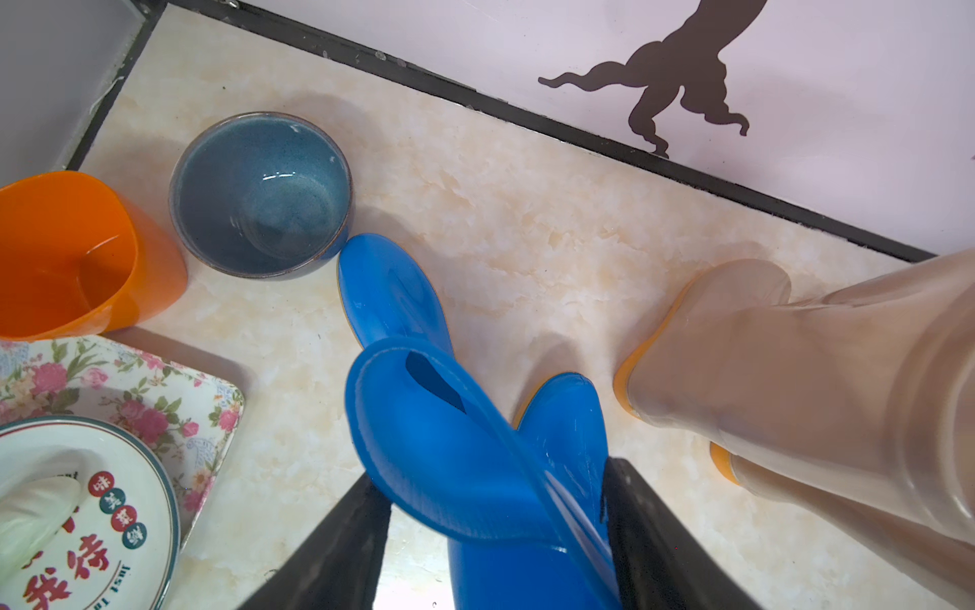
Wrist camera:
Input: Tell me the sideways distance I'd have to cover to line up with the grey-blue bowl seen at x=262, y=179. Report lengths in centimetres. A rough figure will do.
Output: 22 centimetres left.
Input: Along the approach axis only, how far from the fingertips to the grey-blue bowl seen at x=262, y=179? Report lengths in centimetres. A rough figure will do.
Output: Approximately 28 centimetres.
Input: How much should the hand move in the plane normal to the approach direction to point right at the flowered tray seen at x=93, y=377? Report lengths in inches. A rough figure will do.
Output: 14 inches left, then 4 inches down.
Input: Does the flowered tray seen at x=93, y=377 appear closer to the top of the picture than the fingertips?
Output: Yes.
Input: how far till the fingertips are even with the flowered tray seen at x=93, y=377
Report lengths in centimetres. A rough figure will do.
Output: Approximately 17 centimetres.
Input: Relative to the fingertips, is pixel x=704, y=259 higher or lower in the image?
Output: Higher.
